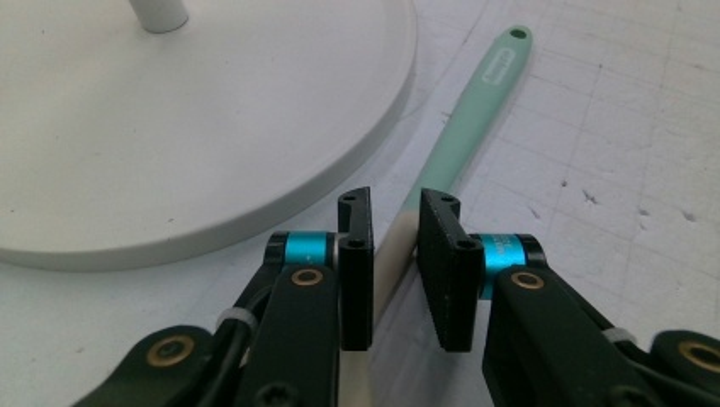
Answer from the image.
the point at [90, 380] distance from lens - 3.6 in
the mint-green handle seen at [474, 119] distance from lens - 5.3 in
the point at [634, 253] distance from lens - 4.4 in
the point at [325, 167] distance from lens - 4.5 in
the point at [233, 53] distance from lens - 5.6 in
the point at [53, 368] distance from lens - 3.7 in
